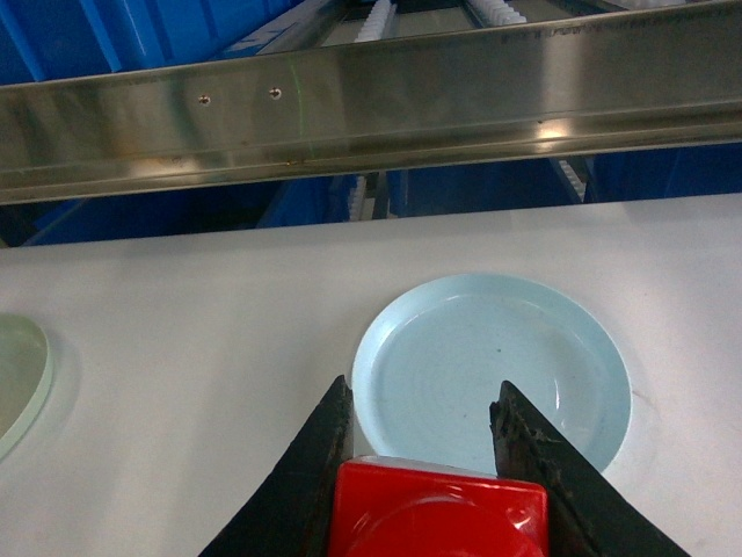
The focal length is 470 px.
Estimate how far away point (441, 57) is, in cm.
32.5
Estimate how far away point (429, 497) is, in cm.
6.8
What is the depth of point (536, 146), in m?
0.377
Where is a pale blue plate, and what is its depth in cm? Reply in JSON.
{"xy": [436, 354], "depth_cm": 35.0}
